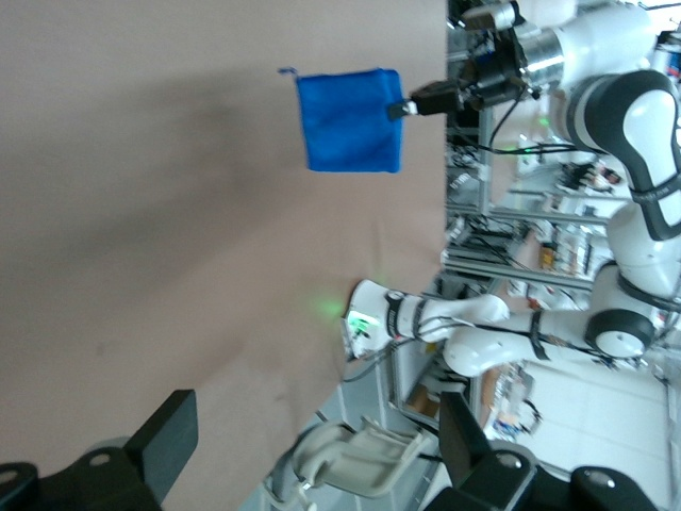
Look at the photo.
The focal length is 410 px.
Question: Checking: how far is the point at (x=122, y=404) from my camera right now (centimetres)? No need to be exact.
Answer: 62 cm

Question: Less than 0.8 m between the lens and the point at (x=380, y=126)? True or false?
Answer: true

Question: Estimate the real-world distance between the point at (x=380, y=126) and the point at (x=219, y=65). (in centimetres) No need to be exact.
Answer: 32 cm

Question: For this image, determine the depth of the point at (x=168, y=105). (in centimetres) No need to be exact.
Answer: 61 cm

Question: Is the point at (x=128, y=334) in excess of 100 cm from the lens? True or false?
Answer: false

